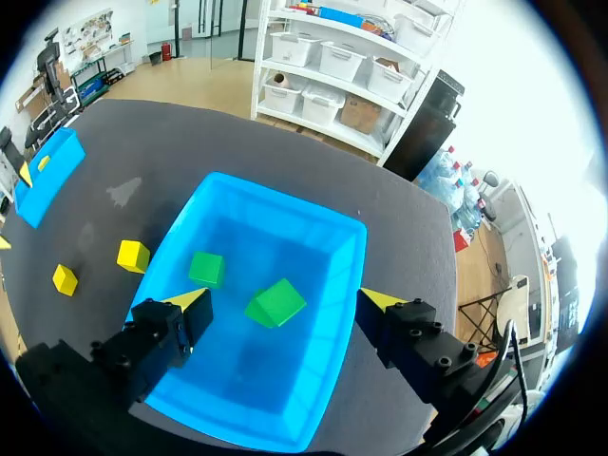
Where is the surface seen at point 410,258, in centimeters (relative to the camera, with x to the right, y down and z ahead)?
(18.1, 5.6, 26.5)

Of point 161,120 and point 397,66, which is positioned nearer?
point 161,120

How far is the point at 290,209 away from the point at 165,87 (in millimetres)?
2714

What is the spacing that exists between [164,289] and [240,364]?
0.106 m

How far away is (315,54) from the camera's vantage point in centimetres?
103.2

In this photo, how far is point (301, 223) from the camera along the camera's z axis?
0.206 m

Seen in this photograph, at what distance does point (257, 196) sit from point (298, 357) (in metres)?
0.171

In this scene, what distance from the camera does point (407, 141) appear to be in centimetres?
118.9

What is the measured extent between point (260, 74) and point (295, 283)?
147.8 cm

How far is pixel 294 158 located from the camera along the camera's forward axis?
12.62 inches

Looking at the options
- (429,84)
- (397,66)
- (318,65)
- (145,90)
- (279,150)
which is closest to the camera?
(279,150)

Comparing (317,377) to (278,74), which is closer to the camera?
(317,377)

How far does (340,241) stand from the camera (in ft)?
0.699

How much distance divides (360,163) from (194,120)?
1.129 ft

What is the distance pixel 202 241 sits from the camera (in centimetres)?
21.5

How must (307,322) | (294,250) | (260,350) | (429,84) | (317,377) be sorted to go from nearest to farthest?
(317,377)
(260,350)
(307,322)
(294,250)
(429,84)

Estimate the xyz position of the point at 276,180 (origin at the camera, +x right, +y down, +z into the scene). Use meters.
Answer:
(-0.022, -0.060, 0.290)

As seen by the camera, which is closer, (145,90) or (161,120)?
(161,120)

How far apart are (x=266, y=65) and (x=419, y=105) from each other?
1.034 meters

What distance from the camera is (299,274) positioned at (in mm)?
222

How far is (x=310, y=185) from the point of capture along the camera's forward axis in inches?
11.67

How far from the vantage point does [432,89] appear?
0.835 metres

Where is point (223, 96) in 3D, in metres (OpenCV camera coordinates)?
(-0.694, -1.278, 1.667)
